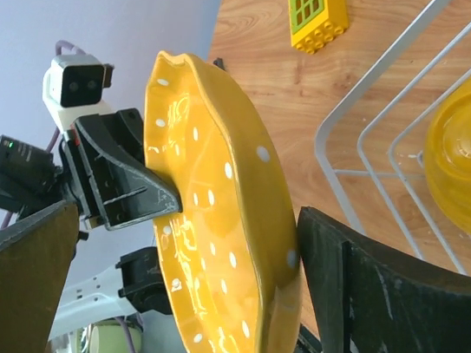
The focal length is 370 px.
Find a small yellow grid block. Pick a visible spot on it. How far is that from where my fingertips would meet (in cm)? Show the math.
Where the fingertips would meet: at (186, 210), depth ~ 14.9 cm
Small yellow grid block: at (318, 9), depth ~ 42.6 cm
Forward = object depth - fingertip depth = 42.6 - 14.9 = 27.7 cm
Right of the fingertips ~ 14.2 cm
Down from the fingertips ~ -19.8 cm
Straight-line distance = sqrt(forward**2 + right**2 + down**2) = sqrt(27.7**2 + 14.2**2 + (-19.8)**2) = 36.9 cm
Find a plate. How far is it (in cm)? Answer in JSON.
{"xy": [241, 182], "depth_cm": 12.8}
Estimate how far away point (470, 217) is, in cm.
22.9
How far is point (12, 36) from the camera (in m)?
0.674
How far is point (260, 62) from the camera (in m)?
0.588
